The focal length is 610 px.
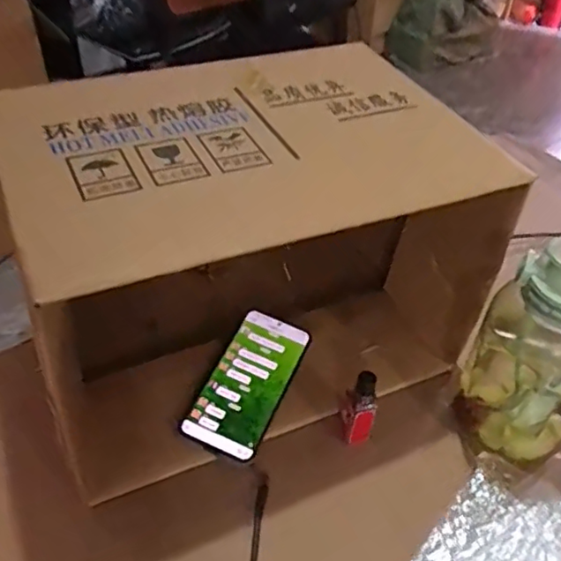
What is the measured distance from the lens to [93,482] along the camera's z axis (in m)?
0.521

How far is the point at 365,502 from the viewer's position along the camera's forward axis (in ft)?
1.873

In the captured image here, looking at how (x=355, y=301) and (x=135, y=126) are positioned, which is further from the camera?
(x=355, y=301)

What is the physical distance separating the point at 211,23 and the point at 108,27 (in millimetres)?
318

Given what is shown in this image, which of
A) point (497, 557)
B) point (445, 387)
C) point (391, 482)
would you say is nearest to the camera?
point (497, 557)

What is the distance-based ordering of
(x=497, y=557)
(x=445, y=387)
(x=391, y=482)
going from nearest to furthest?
(x=497, y=557), (x=391, y=482), (x=445, y=387)

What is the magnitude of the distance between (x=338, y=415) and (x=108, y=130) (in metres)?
0.333

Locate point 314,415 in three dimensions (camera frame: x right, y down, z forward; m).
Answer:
(0.034, 0.134, 0.605)

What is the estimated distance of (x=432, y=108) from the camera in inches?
21.80

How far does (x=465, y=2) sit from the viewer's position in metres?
2.575

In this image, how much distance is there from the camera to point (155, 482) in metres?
0.536

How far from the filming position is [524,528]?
0.510m

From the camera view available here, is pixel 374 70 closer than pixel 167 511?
No

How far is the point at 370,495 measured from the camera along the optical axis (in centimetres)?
57.2

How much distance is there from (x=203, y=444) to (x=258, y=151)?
0.263 m

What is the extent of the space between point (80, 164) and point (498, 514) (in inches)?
17.65

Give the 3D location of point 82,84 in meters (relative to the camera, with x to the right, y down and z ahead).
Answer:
(-0.186, -0.184, 0.585)

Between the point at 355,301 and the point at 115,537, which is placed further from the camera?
the point at 355,301

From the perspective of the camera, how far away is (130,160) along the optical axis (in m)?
0.472

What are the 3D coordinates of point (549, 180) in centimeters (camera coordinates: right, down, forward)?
(38.8, -14.4, 87.7)

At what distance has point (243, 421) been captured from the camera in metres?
0.565

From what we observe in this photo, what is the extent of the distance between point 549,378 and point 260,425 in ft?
0.843

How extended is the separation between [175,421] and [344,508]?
0.580 ft
